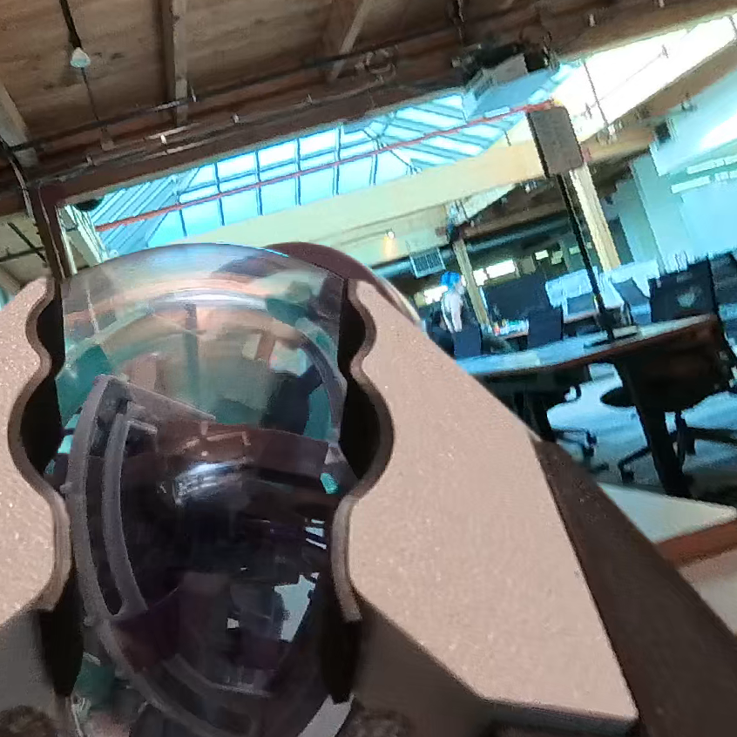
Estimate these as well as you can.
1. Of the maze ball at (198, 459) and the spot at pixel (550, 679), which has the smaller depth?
The spot at pixel (550, 679)
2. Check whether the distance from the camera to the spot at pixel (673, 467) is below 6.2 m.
Yes
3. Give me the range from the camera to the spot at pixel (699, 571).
0.801 m
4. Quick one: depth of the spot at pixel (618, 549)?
0.086 m
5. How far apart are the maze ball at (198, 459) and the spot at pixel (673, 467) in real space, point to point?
3.705 m
